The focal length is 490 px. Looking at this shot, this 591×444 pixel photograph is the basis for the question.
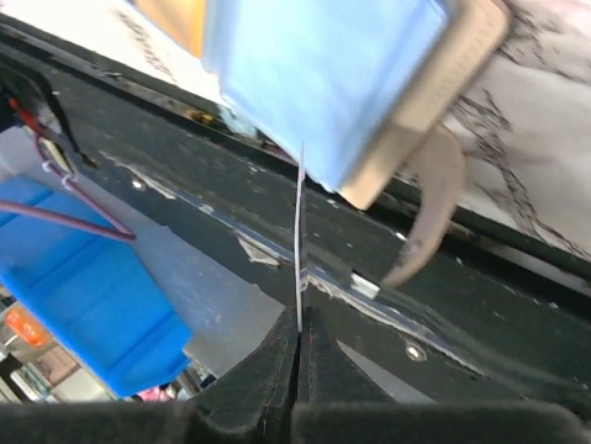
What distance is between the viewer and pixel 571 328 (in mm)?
164

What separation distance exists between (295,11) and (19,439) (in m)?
0.140

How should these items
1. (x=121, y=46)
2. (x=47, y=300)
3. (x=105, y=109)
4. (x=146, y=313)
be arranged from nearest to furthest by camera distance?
1. (x=121, y=46)
2. (x=105, y=109)
3. (x=47, y=300)
4. (x=146, y=313)

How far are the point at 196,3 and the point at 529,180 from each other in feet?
0.421

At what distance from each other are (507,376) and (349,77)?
148mm

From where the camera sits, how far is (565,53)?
11.0cm

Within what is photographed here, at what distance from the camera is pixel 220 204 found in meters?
0.305

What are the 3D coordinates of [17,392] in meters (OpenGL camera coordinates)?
(-1.257, -0.775, -2.210)

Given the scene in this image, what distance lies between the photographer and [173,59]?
0.761 ft

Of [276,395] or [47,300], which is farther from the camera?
[47,300]

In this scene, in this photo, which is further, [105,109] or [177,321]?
[177,321]

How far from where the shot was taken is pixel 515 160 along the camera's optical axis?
13.7 centimetres

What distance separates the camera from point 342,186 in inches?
7.51

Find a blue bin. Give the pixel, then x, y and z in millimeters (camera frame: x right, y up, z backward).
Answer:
(63, 285), at (-231, -64, -492)

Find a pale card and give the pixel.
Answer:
[299, 223]

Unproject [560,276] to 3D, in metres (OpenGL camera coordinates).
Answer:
(0.094, -0.019, -0.165)

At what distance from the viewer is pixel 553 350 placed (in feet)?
0.580

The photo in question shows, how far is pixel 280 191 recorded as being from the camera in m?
0.246

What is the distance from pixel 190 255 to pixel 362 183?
0.836ft
